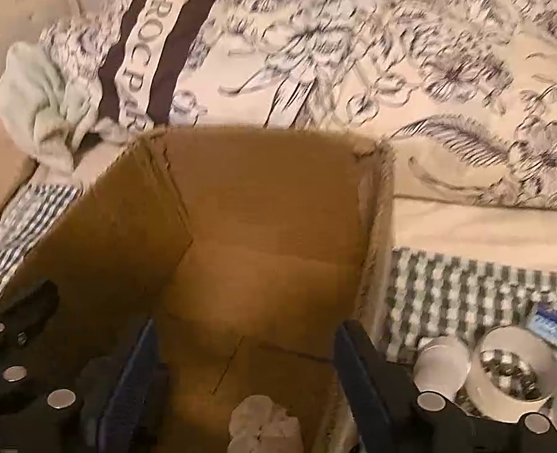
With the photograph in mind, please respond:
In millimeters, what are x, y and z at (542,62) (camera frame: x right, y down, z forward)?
(334, -201, 365)

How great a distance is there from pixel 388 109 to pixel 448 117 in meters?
0.066

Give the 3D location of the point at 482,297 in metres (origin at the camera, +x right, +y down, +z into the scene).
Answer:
(0.198, 0.068, 0.332)

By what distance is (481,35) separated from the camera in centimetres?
38.5

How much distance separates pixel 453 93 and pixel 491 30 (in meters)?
0.155

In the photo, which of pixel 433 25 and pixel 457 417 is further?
pixel 433 25

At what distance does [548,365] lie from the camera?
0.253 meters

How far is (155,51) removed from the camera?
1.402 ft

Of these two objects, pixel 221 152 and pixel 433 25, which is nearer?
pixel 221 152

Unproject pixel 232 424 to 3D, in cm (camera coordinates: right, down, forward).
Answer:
(-3.2, 14.7, 25.8)

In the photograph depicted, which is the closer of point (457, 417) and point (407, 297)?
point (457, 417)

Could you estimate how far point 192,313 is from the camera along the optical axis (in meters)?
0.361

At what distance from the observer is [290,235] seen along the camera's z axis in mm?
371

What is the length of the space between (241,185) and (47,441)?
300mm

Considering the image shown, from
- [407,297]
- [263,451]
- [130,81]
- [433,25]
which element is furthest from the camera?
[130,81]

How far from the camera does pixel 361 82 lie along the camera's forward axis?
0.391 m

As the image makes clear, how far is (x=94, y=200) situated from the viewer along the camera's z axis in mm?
291

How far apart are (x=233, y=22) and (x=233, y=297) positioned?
314 mm

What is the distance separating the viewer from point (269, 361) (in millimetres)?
315

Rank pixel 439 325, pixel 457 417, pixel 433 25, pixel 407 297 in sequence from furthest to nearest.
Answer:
pixel 433 25 → pixel 407 297 → pixel 439 325 → pixel 457 417

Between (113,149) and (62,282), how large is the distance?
16.78 inches

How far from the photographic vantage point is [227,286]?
0.378 meters

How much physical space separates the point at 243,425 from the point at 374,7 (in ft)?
1.499
